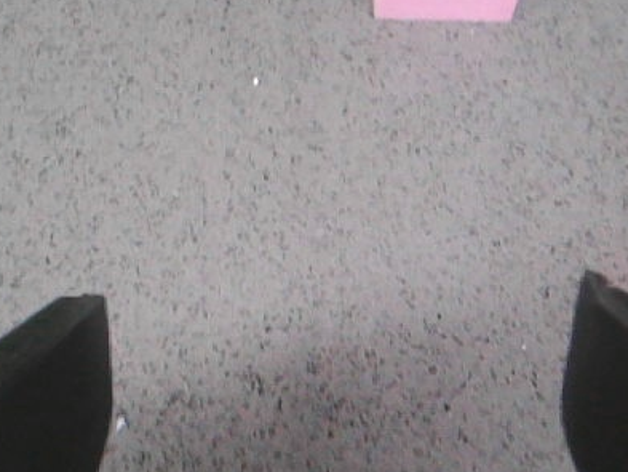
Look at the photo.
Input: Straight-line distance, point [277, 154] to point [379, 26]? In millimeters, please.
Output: I get 80 millimeters.
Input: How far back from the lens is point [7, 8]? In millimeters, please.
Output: Close to 350 millimeters.
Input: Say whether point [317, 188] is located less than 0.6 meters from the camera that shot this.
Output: yes
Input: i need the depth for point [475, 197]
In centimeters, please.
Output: It's 31.0 centimeters away.
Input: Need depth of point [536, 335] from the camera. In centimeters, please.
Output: Point [536, 335] sits about 28.6 centimeters away.
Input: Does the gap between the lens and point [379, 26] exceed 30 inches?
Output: no
